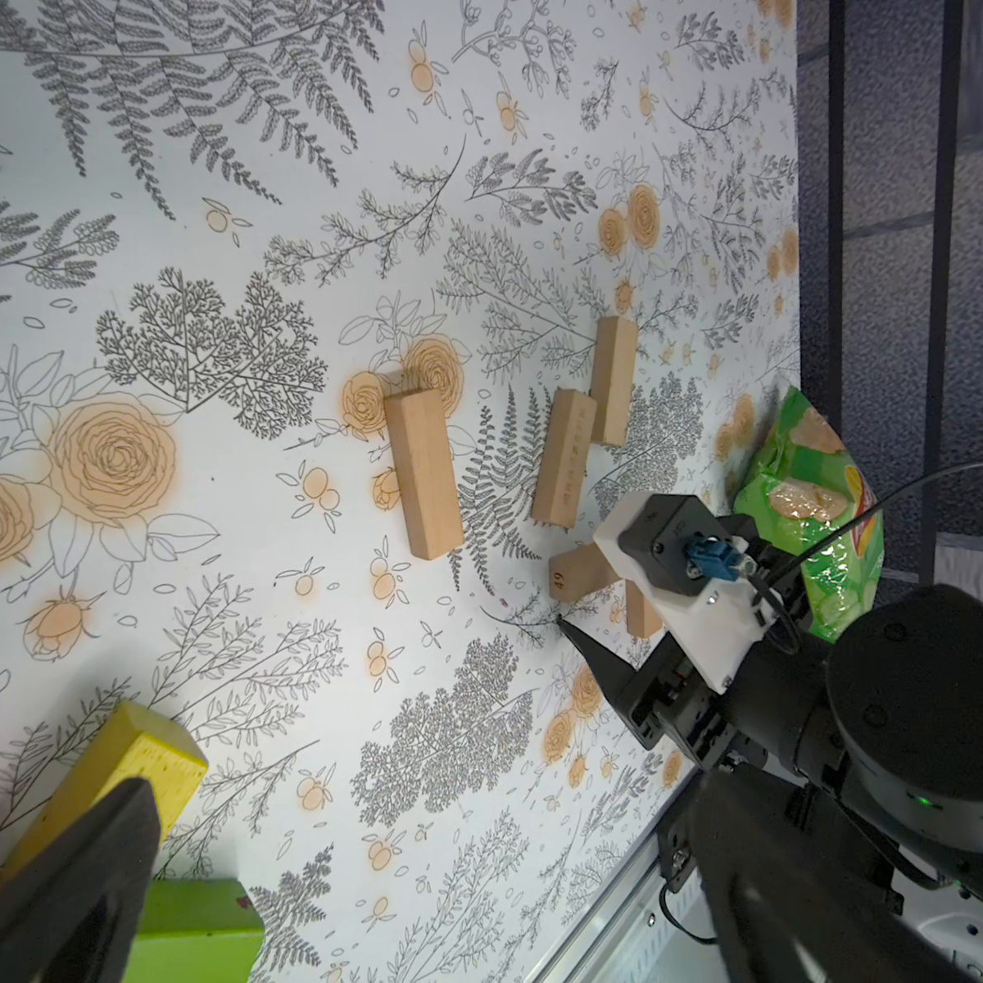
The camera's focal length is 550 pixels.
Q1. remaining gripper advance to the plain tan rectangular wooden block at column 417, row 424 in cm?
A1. 17.8cm

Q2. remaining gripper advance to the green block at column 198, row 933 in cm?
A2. 4.6cm

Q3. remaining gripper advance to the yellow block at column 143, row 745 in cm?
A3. 6.2cm

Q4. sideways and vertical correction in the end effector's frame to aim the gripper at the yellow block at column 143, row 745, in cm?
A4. 8.8cm left, then 6.2cm down

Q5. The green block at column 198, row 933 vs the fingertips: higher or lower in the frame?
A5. Lower

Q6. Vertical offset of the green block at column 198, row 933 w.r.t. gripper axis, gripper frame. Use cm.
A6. 13.4cm down

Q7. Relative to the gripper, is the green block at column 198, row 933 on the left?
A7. Yes

